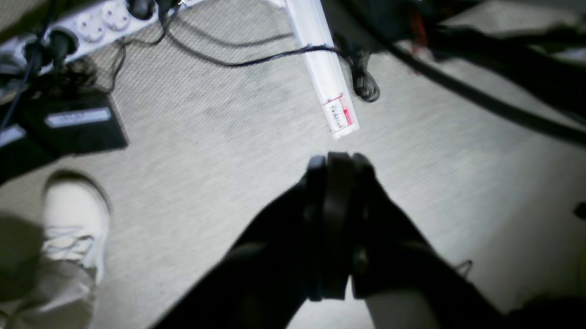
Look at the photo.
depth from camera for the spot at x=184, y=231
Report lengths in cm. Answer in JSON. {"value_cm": 70.5}
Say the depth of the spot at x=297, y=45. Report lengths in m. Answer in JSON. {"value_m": 0.562}
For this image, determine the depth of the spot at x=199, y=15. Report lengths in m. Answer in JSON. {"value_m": 0.524}
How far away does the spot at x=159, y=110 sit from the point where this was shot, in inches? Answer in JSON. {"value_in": 22.9}
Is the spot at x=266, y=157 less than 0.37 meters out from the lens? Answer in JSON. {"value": false}
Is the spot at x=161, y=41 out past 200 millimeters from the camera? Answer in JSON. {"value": true}
